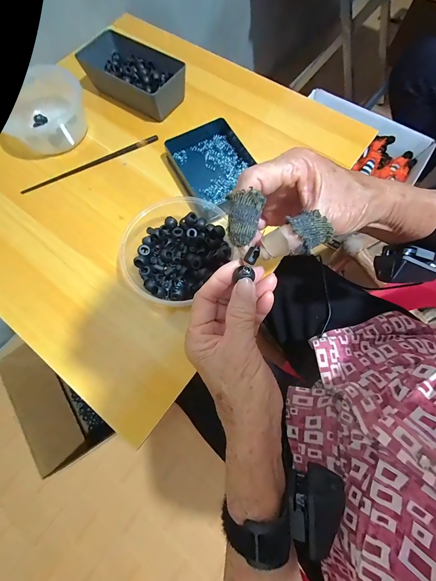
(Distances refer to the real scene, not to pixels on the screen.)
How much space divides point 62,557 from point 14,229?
0.811 metres

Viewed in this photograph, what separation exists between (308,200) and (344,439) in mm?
255

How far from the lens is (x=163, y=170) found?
41.0cm

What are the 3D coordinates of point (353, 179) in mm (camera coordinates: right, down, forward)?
(101, -83, 185)

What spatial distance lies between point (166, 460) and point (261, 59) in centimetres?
196.4

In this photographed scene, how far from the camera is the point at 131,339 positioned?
12.85 inches

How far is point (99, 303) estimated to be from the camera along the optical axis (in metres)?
0.343

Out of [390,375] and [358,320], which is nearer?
[390,375]

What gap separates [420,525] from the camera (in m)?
0.172

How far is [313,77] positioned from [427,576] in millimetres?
1391

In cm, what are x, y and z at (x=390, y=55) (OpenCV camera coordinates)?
(65.3, -88.8, 94.1)

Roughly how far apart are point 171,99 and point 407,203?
1.358 ft

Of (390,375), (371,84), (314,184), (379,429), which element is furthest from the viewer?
(371,84)

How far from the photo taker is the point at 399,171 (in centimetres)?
71.3

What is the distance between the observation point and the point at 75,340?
12.76 inches

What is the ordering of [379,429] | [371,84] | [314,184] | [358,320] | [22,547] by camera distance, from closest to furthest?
[314,184]
[379,429]
[358,320]
[22,547]
[371,84]

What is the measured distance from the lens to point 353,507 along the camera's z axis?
226mm

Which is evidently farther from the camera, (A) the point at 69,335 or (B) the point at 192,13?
(B) the point at 192,13

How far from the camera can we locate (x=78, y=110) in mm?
441

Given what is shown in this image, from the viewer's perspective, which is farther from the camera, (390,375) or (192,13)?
(192,13)

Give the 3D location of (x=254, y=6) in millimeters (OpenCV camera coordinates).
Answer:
(171, -1319, 1155)

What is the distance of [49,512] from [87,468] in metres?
0.135

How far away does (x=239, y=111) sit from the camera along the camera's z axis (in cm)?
44.3
